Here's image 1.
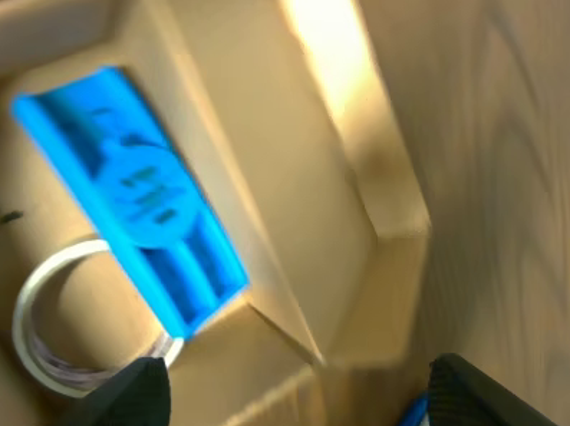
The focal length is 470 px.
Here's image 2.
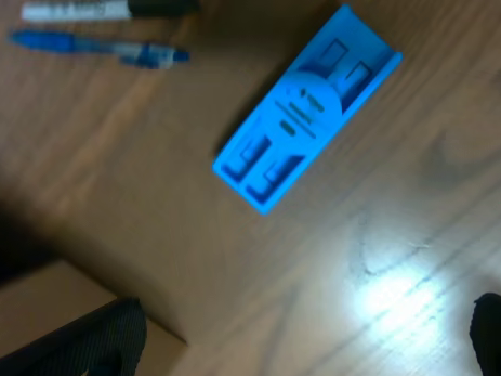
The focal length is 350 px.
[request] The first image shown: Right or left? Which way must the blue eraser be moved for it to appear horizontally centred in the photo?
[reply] right
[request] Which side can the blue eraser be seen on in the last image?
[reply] right
